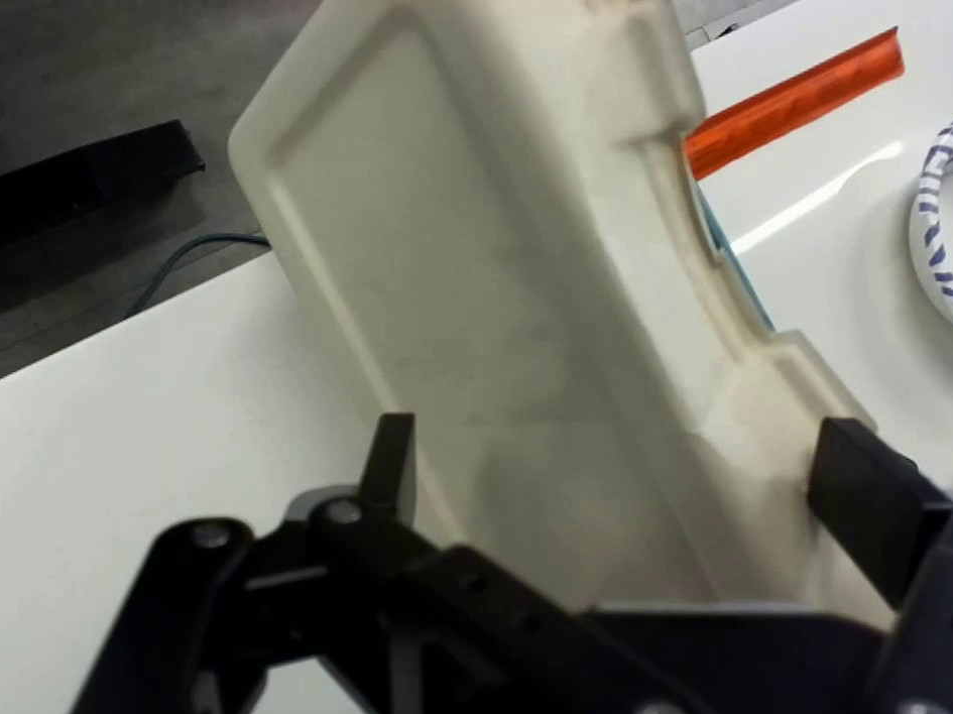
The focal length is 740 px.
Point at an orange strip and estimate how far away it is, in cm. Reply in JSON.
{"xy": [794, 100], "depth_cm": 41.4}
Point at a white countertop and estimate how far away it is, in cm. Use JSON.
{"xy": [73, 474], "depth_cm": 26.6}
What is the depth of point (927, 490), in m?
0.12
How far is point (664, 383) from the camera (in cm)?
15.1
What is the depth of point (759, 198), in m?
0.40
